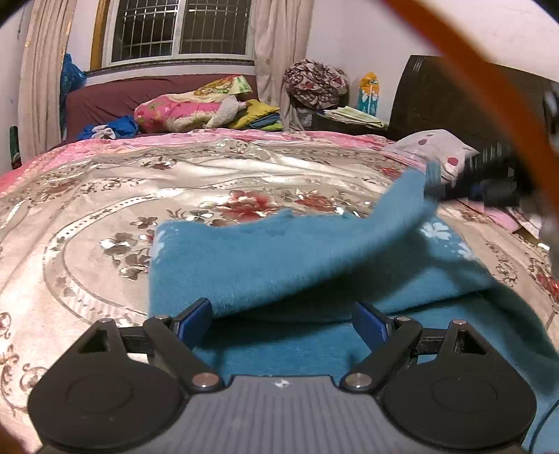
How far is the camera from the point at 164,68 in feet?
5.140

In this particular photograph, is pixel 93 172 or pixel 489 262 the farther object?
pixel 93 172

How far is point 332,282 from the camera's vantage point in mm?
236

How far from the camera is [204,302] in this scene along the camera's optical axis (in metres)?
0.130

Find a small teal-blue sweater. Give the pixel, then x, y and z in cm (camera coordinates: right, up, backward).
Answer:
[261,258], at (-1.8, -1.4, -23.7)

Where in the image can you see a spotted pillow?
(433, 146)

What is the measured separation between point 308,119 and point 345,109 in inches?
14.06

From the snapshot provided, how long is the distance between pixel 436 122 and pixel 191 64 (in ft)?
5.948

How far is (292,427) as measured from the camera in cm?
4.5

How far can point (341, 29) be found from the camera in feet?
5.503

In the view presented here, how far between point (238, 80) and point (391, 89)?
1.072 m

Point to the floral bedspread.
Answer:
(105, 209)

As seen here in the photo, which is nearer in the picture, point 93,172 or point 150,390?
point 150,390

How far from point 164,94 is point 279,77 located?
905mm

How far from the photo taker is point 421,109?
3.824 feet

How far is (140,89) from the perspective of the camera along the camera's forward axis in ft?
4.889

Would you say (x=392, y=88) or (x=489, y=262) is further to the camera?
(x=392, y=88)

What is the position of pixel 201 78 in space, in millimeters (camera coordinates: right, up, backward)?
(-611, 1259, -1642)

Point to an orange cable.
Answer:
(471,69)

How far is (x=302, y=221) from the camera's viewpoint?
368mm

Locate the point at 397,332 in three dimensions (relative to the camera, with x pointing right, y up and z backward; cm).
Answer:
(4.4, -3.4, -8.7)
